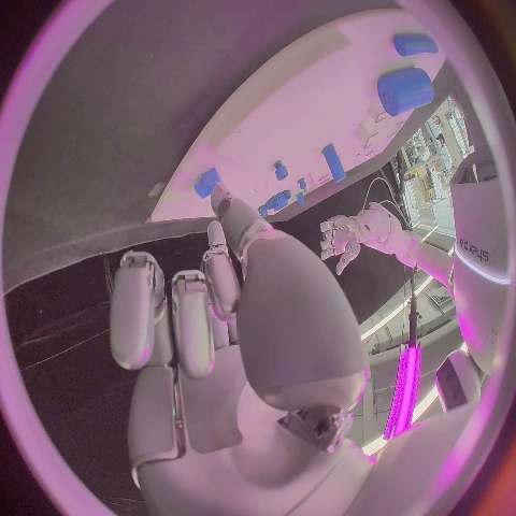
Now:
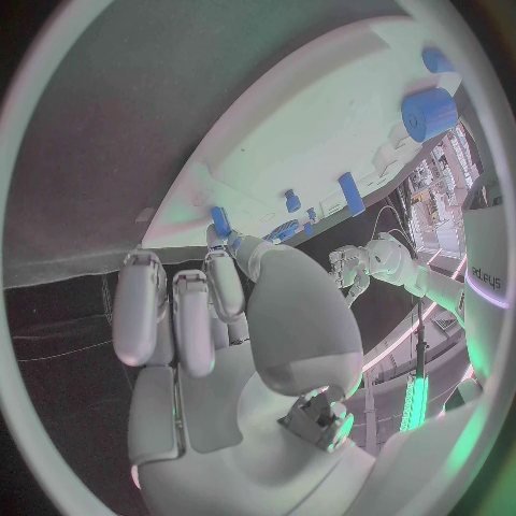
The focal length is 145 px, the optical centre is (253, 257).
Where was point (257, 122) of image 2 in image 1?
[249, 111]
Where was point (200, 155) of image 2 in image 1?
[205, 137]
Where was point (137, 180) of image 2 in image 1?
[152, 160]
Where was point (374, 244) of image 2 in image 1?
[364, 213]
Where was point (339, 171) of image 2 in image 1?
[322, 143]
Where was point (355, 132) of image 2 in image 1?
[331, 111]
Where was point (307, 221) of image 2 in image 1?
[300, 192]
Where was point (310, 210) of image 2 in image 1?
[300, 180]
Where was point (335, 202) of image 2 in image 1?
[325, 173]
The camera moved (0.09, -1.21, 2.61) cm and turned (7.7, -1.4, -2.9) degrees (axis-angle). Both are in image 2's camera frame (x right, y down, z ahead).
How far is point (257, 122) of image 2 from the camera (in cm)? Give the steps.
Same point in image 1: (249, 111)
Lens distortion: small
With the camera's turn undone = (249, 111) rotated by (-7.7, 1.4, 2.9) degrees = (259, 146)
Shift in y = 146 − 122 = 24 px
Pixels from centre = 146 − 257 = -111 px
Depth = (focal length × move down − pixels from centre × move ahead) ÷ shift = (145 × (-1.21) − (-111) × 2.61) ÷ 24 = (-175.45 − (-289.71)) ÷ 24 = 114.26 ÷ 24 = 4.8 cm
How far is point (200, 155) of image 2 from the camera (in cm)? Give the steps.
Same point in image 1: (205, 137)
Lens distortion: too large to triangulate
Estimated depth ≈ 7.4 cm
